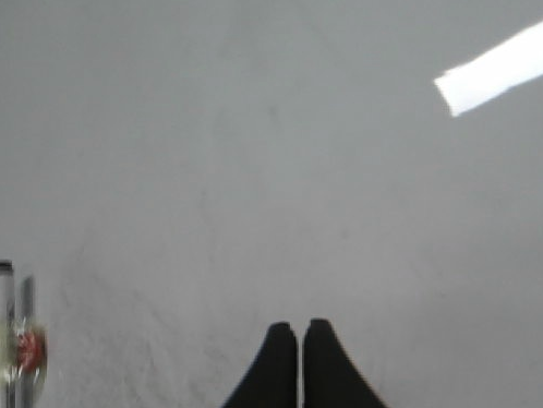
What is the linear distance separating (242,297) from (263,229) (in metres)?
0.038

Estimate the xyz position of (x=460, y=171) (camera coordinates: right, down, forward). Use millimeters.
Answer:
(80, -14, 223)

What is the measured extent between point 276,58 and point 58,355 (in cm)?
24.6

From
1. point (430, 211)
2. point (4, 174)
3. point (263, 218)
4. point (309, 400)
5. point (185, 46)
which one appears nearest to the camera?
point (309, 400)

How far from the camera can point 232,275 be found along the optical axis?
291mm

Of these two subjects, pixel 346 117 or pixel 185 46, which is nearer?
pixel 346 117

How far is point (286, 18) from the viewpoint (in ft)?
0.977

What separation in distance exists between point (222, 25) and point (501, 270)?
21.6cm

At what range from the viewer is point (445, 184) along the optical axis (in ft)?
0.742

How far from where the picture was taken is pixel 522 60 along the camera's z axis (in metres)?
0.216

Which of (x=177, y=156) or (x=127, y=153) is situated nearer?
(x=177, y=156)

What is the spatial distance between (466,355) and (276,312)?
9.6 centimetres

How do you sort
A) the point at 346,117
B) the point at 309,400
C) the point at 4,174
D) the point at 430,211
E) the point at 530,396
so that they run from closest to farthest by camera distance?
the point at 309,400 → the point at 530,396 → the point at 430,211 → the point at 346,117 → the point at 4,174

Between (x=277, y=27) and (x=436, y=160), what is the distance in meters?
0.126

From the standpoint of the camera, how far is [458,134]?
0.743ft

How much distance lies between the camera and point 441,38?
0.239 meters

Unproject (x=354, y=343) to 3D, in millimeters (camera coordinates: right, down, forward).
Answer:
(38, 63, 240)

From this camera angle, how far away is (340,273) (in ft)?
0.821

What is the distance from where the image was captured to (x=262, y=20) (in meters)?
0.308

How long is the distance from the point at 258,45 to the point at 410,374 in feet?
0.639

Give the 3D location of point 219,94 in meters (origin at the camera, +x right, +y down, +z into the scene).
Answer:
(-0.031, -0.065, 0.321)

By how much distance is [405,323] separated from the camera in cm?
22.7

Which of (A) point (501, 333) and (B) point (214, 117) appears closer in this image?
(A) point (501, 333)
